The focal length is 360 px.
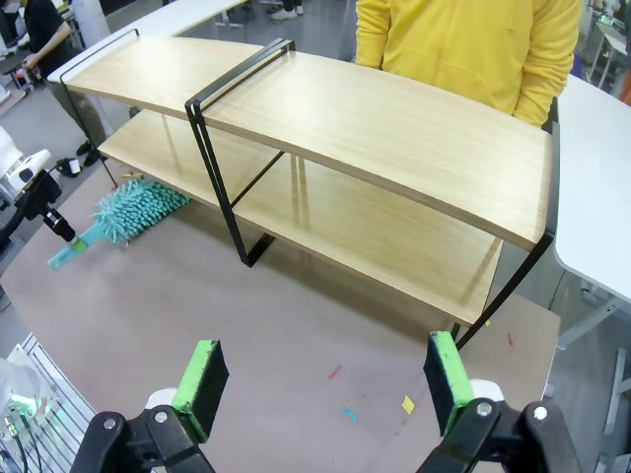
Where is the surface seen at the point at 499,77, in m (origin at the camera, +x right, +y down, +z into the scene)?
(0.339, -0.308, 0.549)

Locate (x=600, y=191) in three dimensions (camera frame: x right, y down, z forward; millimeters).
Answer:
(769, -140, 736)

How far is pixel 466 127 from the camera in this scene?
36.6cm

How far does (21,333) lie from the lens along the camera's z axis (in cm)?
129.6

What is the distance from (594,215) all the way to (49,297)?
1.31 meters

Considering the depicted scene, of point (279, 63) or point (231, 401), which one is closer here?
point (279, 63)

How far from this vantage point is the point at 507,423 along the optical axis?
81 mm

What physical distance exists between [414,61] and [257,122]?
0.43 m

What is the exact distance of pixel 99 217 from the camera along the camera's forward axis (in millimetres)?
656

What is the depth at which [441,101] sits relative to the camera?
0.40 metres

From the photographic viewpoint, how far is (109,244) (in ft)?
2.36

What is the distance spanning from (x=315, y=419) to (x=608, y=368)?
137.2 centimetres

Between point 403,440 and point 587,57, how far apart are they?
4.47 metres

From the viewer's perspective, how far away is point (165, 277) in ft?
2.18

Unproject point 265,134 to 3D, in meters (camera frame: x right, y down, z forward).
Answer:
(-0.054, -0.116, 0.365)

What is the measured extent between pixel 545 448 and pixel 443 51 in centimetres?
68.1

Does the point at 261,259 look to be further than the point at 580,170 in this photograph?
No

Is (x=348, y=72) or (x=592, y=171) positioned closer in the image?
(x=348, y=72)

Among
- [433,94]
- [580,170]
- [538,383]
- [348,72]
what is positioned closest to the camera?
[433,94]

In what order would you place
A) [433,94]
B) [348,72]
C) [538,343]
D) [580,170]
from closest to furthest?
1. [433,94]
2. [348,72]
3. [538,343]
4. [580,170]

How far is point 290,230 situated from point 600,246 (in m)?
0.71

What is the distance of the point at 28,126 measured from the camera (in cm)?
265.8

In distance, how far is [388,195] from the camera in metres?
0.55
